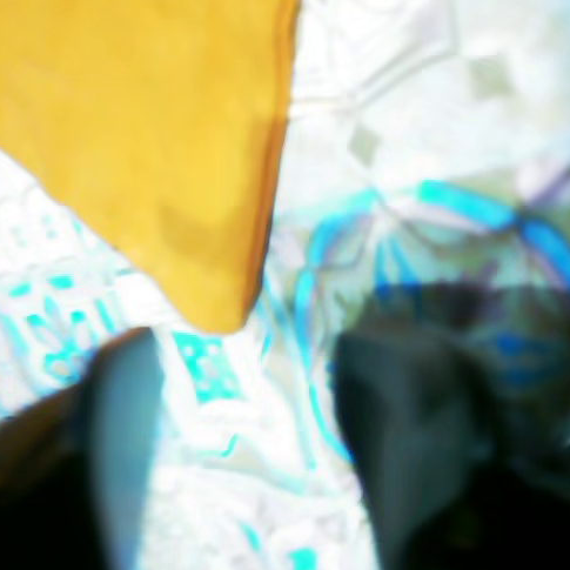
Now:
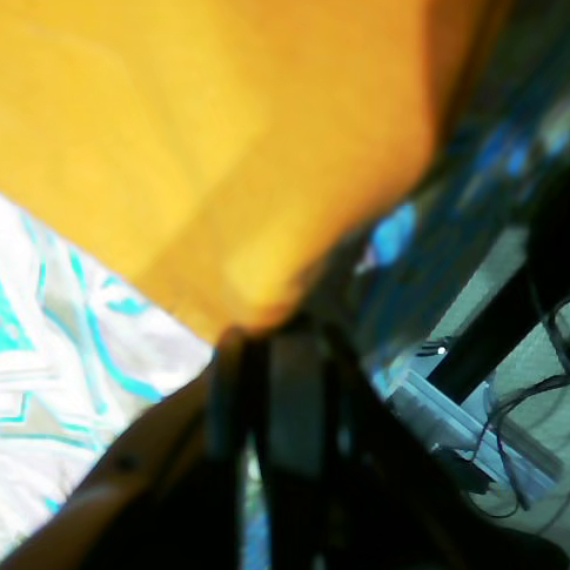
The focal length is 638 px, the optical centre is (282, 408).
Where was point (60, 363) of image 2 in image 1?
[274, 417]
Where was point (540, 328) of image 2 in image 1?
out of view
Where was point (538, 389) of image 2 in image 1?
out of view
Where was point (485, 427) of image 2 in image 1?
out of view
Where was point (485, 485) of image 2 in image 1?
out of view
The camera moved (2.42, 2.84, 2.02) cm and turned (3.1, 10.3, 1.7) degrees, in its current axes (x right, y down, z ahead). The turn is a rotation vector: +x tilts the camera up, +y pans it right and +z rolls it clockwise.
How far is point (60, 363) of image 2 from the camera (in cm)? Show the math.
Match in image 1: (274, 417)
Lens distortion: small
Corrected for the turn = (274, 417) rotated by (-3.1, -10.3, -1.7) degrees = (158, 454)
Shift in x = 158 - 60 = 98 px
Pixels from centre = 158 - 282 = -124 px
Depth = (focal length * move right - pixels from centre * move ahead) / shift = (638 * 2.42 - (-124) * 2.02) / 98 = (1543.96 - (-250.48)) / 98 = 1794.44 / 98 = 18.3 cm
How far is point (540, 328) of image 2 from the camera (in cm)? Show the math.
Match in image 1: out of view, so can't triangulate
Depth ≈ 86.4 cm
